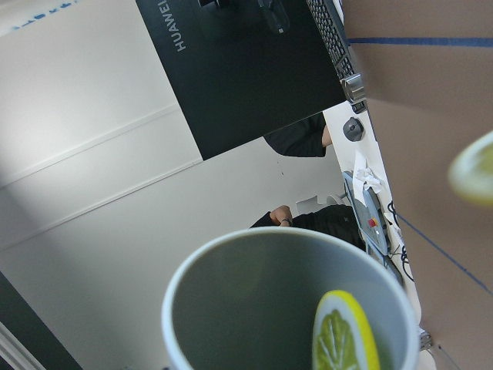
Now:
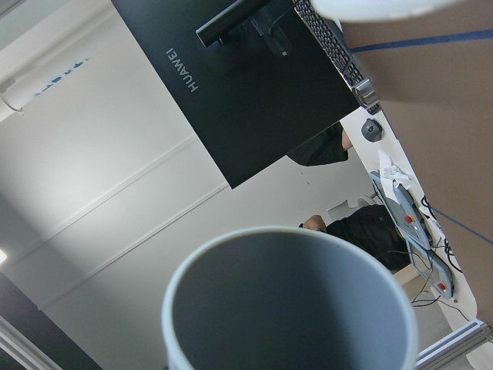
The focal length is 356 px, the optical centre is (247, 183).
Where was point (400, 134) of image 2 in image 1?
[380, 136]
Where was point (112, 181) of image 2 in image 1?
[83, 136]
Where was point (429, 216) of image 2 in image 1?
[392, 223]
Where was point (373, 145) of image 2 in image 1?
[352, 144]
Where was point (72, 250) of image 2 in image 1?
[30, 199]
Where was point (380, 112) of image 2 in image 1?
[365, 111]
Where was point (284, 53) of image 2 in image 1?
[281, 30]
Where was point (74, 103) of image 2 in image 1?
[55, 47]
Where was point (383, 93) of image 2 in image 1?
[371, 91]
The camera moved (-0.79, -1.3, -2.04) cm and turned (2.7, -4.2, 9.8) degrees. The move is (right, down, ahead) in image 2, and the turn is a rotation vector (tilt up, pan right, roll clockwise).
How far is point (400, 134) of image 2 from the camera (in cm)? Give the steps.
In image 1: (380, 136)
Lens distortion: small
Without the rotation = (380, 136) rotated by (-2.7, 4.2, -9.8) degrees = (401, 127)
Shift in y = 127 − 134 = -7 px, too small to triangulate
Estimated depth ≈ 71.9 cm
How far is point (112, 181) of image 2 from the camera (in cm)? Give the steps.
In image 1: (83, 136)
Lens distortion: small
Without the rotation = (83, 136) rotated by (-2.7, 4.2, -9.8) degrees = (110, 179)
Shift in x = 110 − 112 = -2 px, too small to triangulate
Estimated depth ≈ 271.2 cm
